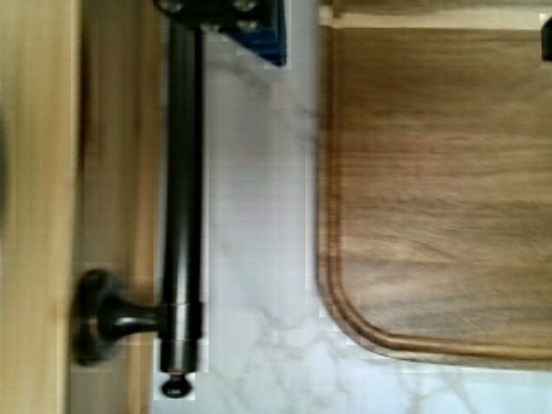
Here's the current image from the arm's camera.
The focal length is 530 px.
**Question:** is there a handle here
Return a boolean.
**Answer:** true

